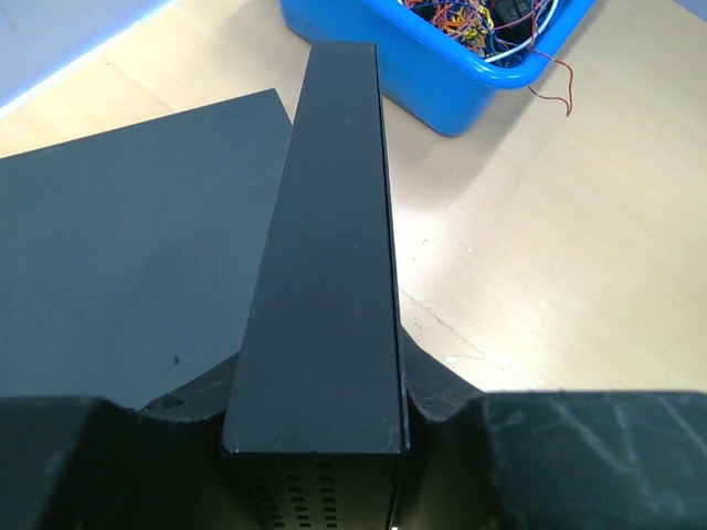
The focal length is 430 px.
If you stretched a string from point <667, 106> straight to point <287, 279>, how long would it be? Answer in cm. Round it. Leave out the unit.

63

which one closer to camera, point <607, 475> or point <4, 264>?

point <607, 475>

Estimate depth: point <667, 106>. Answer in cm. Round it. Leave out the unit.

53

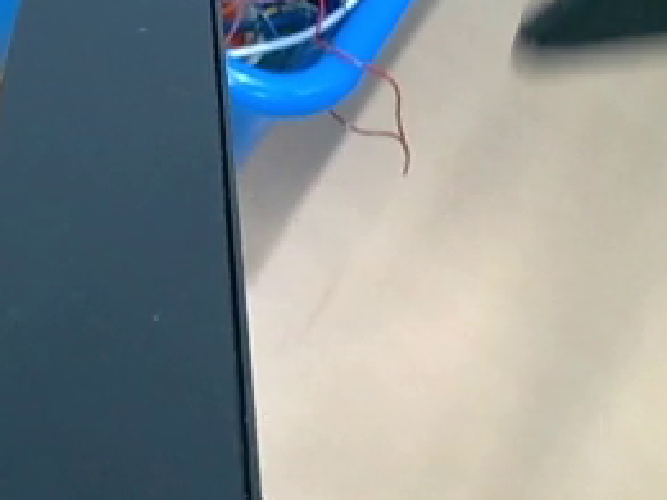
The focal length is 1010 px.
If you stretched a string from point <555, 370> straight to point <398, 493>, how long would it be? Answer in cm. Round it. Leave out the unit.

12

which one closer to camera, point <67, 119> or point <406, 329>?

point <67, 119>

Estimate depth: point <234, 85>. Answer in cm. Round it. Leave out the unit.

39

